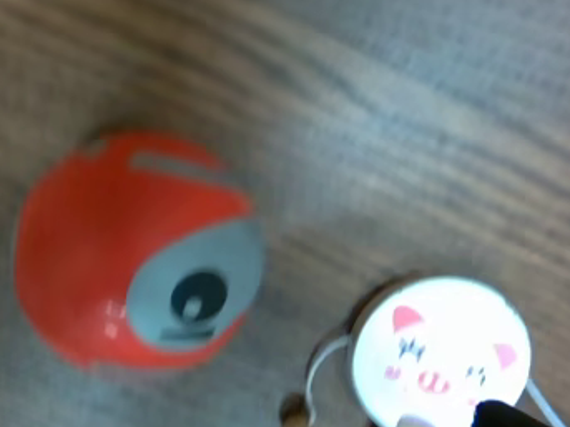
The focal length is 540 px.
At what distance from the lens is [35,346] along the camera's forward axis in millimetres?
161

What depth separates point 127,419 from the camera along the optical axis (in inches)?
6.66

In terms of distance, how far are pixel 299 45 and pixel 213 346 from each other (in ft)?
0.275

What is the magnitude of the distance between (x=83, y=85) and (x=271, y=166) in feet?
0.190

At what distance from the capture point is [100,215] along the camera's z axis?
102mm

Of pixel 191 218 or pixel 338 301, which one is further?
pixel 338 301

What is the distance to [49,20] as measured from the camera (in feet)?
0.468

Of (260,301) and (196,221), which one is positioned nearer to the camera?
(196,221)

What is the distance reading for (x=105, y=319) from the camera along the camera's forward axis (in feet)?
0.335

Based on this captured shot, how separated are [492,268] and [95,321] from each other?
0.384 ft

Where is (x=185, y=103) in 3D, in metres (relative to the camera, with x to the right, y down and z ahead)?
(-0.028, -0.031, 0.150)

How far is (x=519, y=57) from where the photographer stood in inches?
6.12

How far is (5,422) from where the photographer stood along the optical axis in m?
0.166

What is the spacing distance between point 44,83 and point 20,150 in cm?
2.1

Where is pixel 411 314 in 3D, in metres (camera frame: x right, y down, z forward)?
(0.035, 0.029, 0.159)

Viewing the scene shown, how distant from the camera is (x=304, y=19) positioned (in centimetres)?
14.9

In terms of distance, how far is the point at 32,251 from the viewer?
0.106 metres

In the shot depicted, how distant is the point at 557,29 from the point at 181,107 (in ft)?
0.335

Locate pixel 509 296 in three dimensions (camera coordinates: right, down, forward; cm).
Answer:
(6.6, 2.5, 16.9)

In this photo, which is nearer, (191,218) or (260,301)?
(191,218)
